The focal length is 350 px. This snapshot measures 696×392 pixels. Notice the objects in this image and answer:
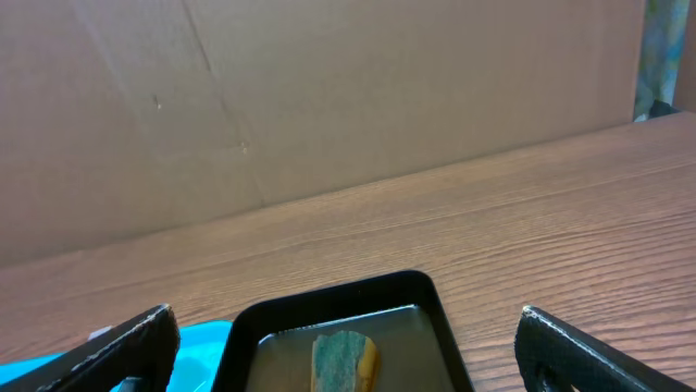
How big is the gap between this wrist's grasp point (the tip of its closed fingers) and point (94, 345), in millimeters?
56

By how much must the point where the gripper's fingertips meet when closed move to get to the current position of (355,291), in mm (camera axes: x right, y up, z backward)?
(10, -59, -247)

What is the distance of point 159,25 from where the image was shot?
519 mm

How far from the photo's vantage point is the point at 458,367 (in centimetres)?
25.4

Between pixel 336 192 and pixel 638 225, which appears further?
pixel 336 192

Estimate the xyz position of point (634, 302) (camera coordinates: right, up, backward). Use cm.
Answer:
(24.4, -9.0, -29.4)

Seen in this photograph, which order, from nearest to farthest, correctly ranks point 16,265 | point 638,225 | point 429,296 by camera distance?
point 429,296 < point 638,225 < point 16,265

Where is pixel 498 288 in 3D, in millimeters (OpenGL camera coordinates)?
(151, -92, -345)

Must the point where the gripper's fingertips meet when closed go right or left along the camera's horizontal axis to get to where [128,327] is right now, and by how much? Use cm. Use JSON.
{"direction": "left", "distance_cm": 4.8}

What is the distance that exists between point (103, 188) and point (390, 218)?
0.524m

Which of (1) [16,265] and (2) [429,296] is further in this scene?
(1) [16,265]

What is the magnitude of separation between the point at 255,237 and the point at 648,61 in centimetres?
71.3

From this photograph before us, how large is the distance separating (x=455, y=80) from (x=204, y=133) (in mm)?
427

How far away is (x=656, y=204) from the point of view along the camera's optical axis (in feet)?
1.316

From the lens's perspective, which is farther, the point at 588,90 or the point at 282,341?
the point at 588,90

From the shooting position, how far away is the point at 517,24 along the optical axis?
538mm

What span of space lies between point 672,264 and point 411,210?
289 millimetres

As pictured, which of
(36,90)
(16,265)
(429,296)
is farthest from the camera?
(16,265)

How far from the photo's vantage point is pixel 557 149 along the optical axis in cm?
58.6

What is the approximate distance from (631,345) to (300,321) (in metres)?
0.276

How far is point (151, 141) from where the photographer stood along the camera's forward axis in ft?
1.971

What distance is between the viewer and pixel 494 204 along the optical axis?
0.485 metres

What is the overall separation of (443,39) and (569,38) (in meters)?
0.201

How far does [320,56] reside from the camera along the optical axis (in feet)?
1.803

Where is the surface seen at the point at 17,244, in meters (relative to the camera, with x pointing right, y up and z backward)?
(-0.647, -0.098, -0.692)

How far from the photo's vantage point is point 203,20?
519mm

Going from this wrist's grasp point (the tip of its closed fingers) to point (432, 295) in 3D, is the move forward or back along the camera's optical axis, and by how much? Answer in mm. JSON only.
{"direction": "forward", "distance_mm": 221}
